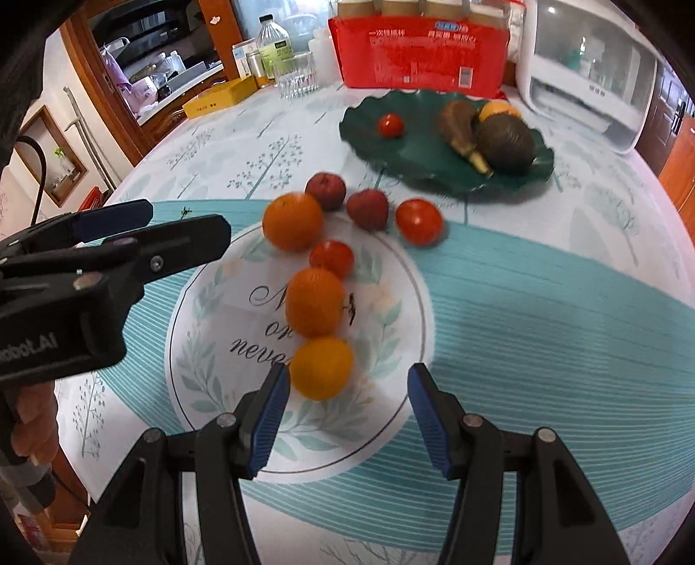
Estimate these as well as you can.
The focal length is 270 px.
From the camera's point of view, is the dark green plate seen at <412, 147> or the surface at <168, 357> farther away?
It would be the dark green plate seen at <412, 147>.
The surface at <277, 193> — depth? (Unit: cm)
About 23.8 cm from the camera.
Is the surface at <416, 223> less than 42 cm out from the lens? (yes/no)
yes
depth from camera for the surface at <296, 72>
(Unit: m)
The surface at <296, 72> sits about 0.346 m away.
